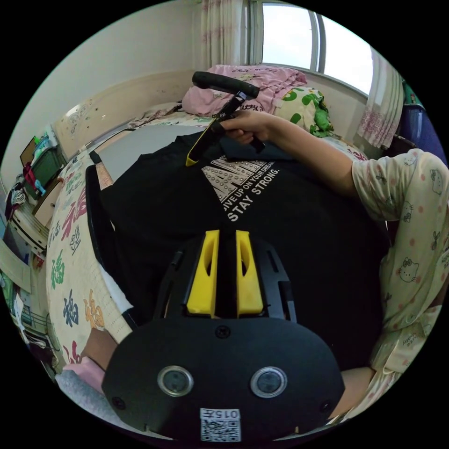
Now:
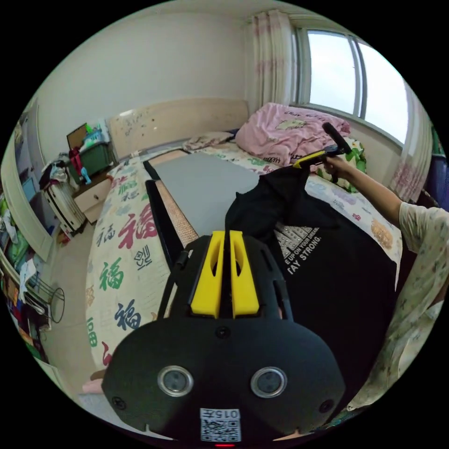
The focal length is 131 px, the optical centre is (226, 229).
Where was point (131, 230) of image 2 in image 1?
[71, 218]
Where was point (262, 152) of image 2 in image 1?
[209, 110]
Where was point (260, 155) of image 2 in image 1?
[208, 113]
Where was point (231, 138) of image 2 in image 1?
[179, 107]
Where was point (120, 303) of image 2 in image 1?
[65, 298]
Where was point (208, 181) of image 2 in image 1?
[146, 146]
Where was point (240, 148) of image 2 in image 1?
[188, 113]
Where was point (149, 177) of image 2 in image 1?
[92, 163]
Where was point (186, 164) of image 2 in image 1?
[128, 140]
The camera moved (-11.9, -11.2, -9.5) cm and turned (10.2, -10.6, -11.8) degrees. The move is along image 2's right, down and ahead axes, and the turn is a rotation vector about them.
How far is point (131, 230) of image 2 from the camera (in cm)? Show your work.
Same point in image 1: (71, 218)
Lens distortion: too large to triangulate
Estimated depth ≈ 52.0 cm
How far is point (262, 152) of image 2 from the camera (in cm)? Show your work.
Same point in image 1: (209, 110)
Lens distortion: too large to triangulate
Estimated depth ≈ 111.0 cm
